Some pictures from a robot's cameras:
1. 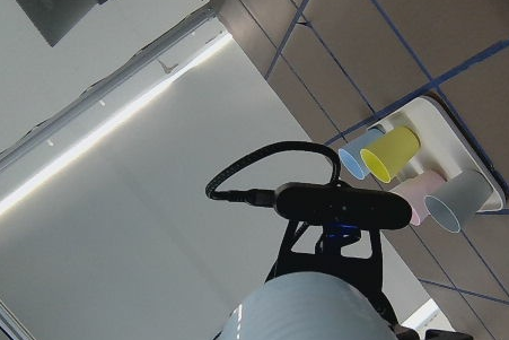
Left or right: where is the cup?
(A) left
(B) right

(B)

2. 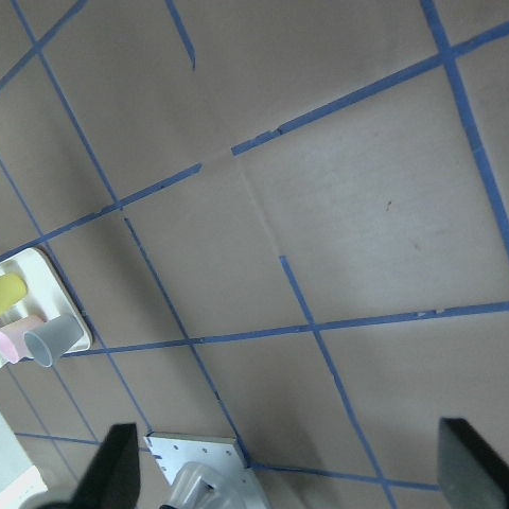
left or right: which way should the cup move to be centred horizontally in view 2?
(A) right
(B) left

(A)

